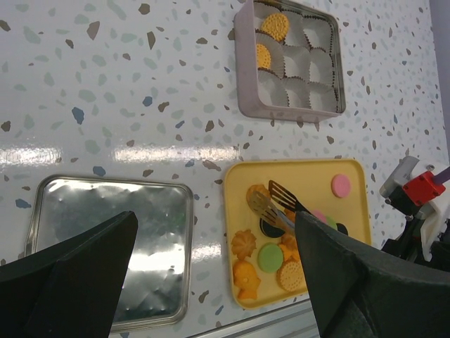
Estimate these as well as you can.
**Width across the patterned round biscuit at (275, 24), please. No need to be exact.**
Approximately 0.04 m

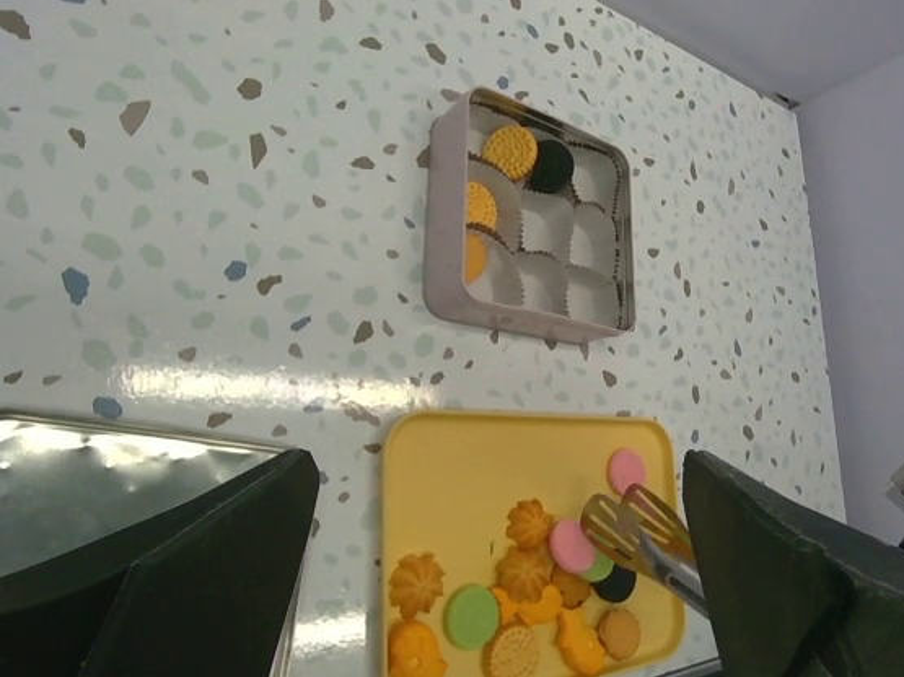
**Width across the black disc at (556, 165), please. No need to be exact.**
Approximately 0.03 m

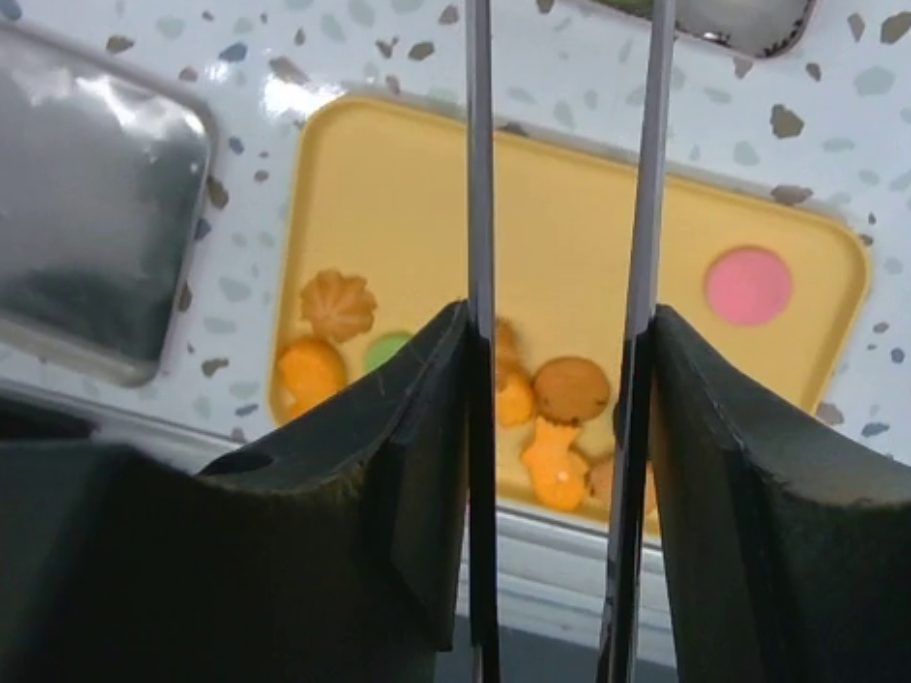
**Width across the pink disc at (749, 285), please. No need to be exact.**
Approximately 0.05 m

